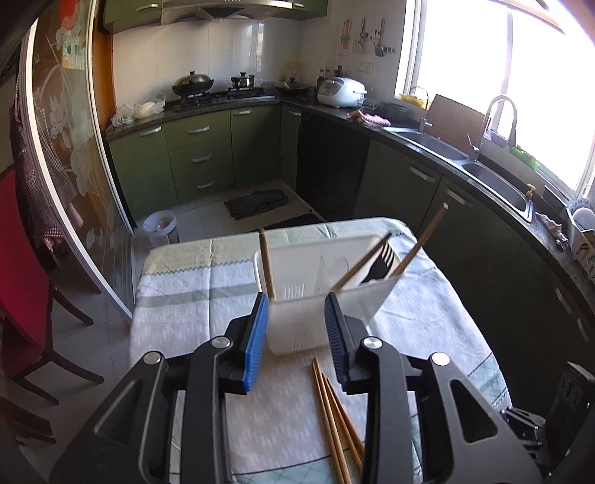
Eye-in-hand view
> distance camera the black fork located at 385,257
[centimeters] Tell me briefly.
The black fork located at 385,257 has a depth from the camera of 23.3cm.
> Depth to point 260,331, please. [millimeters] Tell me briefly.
Point 260,331 has a depth from the camera of 97mm.
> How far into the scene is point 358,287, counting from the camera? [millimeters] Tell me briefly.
From the viewpoint of this photo, point 358,287 is 196mm away.
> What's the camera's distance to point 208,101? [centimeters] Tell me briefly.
Relative to the camera, point 208,101 sits at a depth of 136.0cm.
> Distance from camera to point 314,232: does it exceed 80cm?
Nope.
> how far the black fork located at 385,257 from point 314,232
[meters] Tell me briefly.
The actual distance between the black fork located at 385,257 and point 314,232 is close to 0.263m.
